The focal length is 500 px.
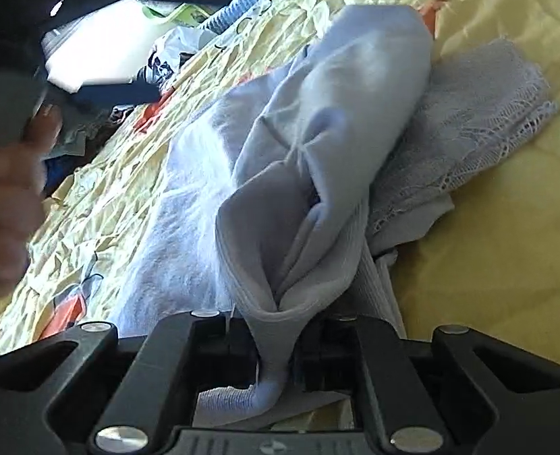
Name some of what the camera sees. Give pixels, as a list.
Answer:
- grey lace-edged cloth (467, 123)
- small pale-blue cotton garment (318, 143)

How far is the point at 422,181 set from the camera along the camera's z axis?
0.519ft

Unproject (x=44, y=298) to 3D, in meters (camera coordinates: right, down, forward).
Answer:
(-0.224, 0.072, 0.441)

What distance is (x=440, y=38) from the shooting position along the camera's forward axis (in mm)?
229

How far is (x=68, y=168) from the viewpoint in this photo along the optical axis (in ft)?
2.834

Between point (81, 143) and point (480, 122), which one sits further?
point (81, 143)

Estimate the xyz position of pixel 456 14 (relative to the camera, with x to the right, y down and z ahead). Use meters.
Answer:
(0.093, -0.109, 0.233)

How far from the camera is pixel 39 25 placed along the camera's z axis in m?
0.183

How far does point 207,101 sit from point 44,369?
1.547ft

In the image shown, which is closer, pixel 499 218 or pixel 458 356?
pixel 458 356

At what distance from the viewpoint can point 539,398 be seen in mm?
64

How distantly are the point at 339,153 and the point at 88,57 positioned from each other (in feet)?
8.009

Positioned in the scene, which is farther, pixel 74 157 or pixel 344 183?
pixel 74 157

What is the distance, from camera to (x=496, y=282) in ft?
0.416

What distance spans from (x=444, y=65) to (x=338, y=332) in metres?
0.143

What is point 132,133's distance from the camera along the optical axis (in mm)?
738

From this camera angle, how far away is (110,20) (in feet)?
7.447

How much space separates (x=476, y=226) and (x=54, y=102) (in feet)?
0.681
